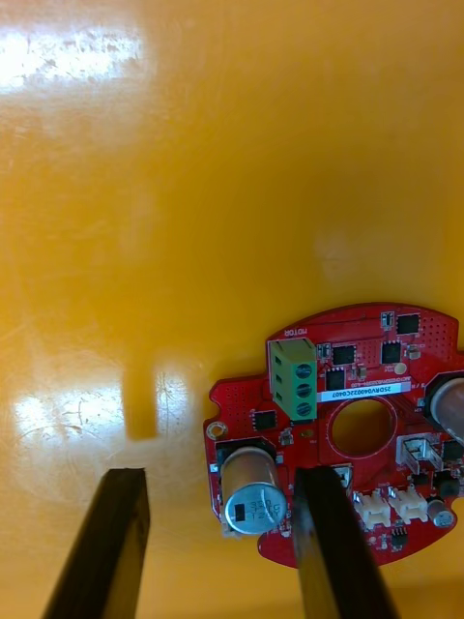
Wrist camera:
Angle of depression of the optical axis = 64°
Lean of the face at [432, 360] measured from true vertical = 81°
